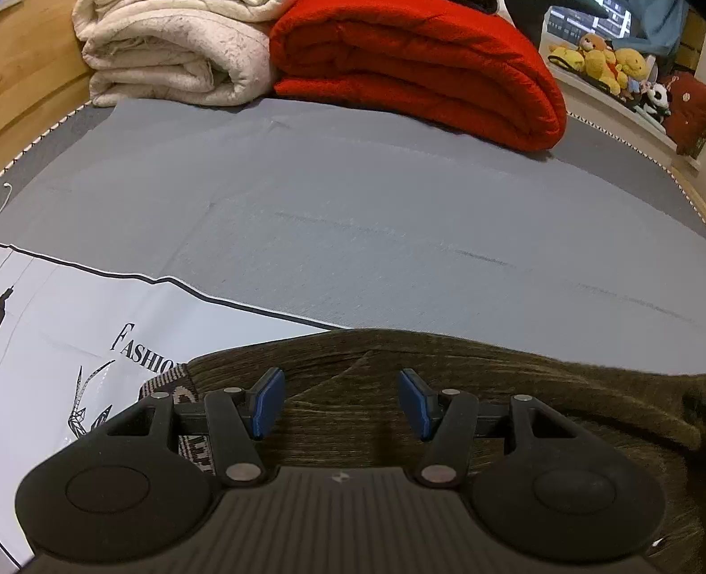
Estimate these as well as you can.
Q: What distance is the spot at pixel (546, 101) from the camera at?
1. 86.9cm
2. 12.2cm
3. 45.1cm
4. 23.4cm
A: 3
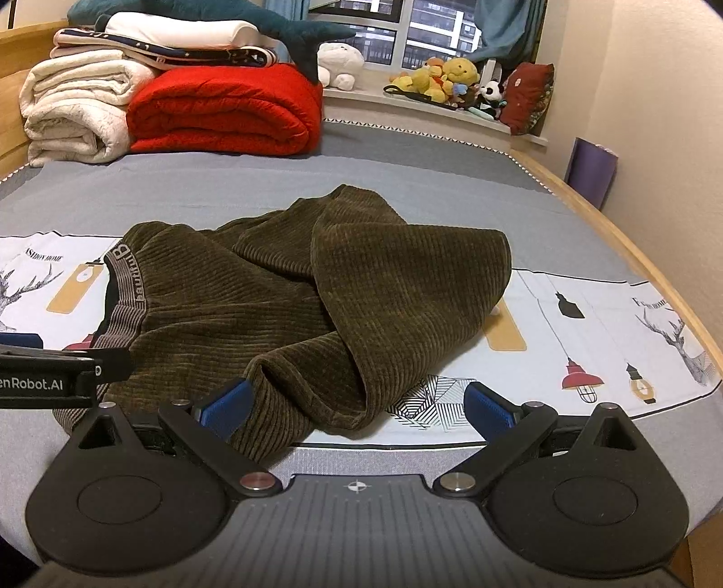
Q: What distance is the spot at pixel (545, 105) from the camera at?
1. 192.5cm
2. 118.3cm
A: 2
